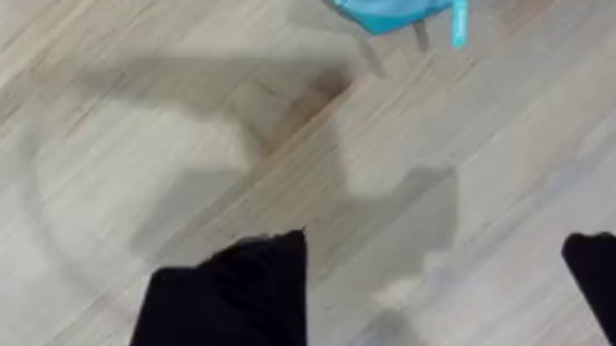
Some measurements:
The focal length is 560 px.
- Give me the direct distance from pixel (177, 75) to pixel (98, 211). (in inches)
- about 4.0 inches
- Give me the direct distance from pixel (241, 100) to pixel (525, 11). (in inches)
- about 8.0 inches
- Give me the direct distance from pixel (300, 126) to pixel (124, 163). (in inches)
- about 4.6 inches
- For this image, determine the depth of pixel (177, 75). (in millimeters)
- about 368 millimeters
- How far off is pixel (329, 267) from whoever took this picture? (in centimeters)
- about 39.0 centimeters
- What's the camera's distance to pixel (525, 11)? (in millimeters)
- about 395 millimeters
